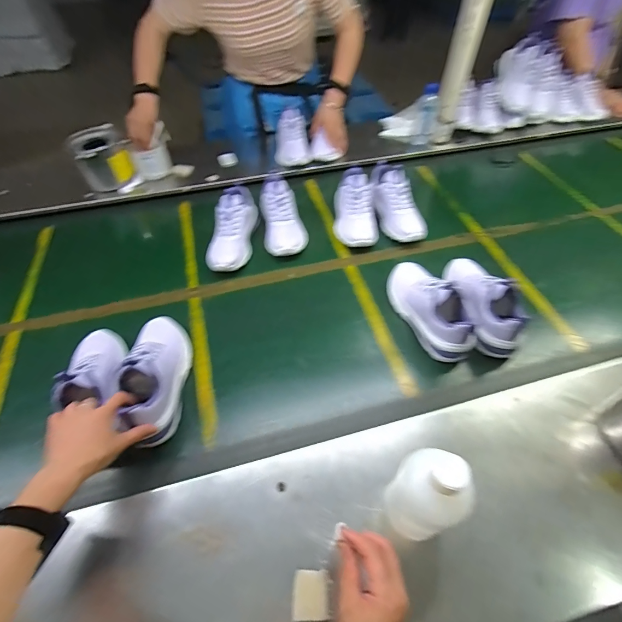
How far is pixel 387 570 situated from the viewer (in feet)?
1.230

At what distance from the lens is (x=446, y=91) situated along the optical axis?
1.007m

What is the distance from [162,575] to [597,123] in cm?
168.5

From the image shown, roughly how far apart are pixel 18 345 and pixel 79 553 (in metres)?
0.404

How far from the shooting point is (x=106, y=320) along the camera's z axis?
66.2 centimetres

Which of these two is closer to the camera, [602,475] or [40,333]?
[602,475]

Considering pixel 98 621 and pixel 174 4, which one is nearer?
pixel 98 621

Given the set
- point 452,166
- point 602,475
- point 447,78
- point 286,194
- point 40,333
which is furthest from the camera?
point 452,166

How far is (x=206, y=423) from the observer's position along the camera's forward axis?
57.5cm

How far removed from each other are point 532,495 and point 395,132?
1.086 metres

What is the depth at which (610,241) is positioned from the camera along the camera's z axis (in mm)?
857

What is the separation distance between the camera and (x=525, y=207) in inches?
44.04

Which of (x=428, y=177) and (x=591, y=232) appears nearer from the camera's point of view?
(x=591, y=232)

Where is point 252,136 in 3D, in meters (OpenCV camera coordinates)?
(-0.198, -0.588, 1.169)

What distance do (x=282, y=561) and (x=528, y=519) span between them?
33.2cm

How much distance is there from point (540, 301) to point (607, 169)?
103.3 cm

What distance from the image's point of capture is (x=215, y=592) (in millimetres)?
423

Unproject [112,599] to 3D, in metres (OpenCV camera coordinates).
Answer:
(-0.236, 0.343, 0.413)

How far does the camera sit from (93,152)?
87.6 centimetres

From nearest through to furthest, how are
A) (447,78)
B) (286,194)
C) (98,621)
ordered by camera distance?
(98,621) → (286,194) → (447,78)

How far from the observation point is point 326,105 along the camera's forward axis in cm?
101.3

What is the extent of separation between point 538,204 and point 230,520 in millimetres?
1194

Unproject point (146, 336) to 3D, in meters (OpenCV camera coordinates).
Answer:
(-0.297, 0.047, 0.628)
